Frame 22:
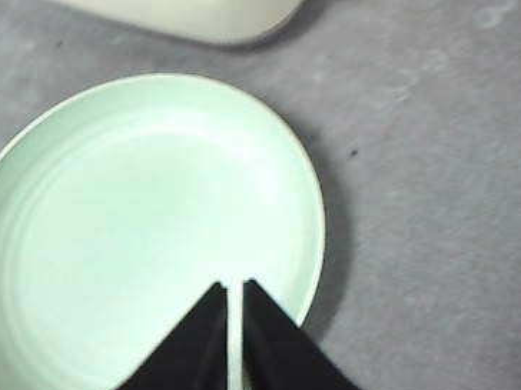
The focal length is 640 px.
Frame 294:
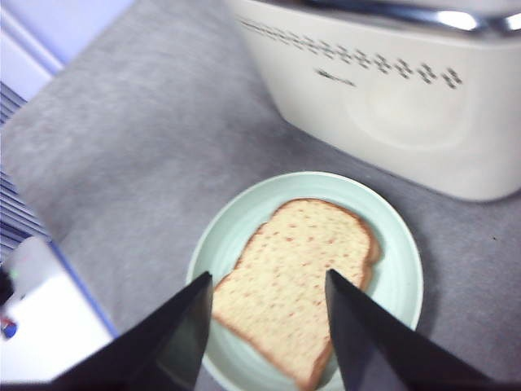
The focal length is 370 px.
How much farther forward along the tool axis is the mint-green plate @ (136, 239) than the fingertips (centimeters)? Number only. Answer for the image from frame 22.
20.6
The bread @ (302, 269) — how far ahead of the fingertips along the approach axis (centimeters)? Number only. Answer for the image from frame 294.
16.2
